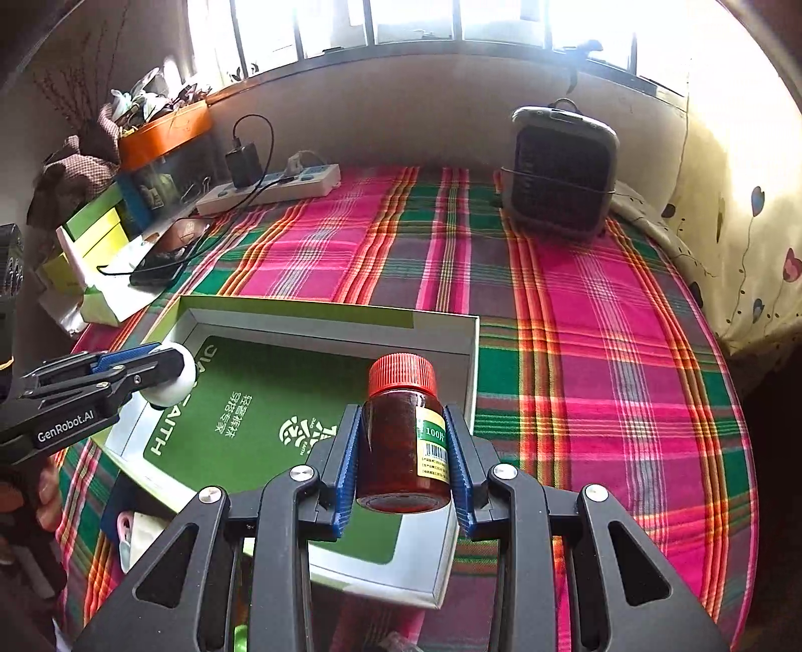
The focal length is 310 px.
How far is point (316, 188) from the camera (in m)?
0.382
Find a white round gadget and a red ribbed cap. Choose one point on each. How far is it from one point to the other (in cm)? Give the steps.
White round gadget: pixel (165, 394), depth: about 15.0 cm
Red ribbed cap: pixel (396, 370), depth: about 11.3 cm
Difference across the image: about 14.7 cm
Depth difference = 15.0 - 11.3 = 3.7 cm
Straight-line distance = sqrt(difference across the image^2 + depth difference^2) = sqrt(14.7^2 + 3.7^2) = 15.2 cm
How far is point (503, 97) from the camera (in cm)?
33.8
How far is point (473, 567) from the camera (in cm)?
11.4
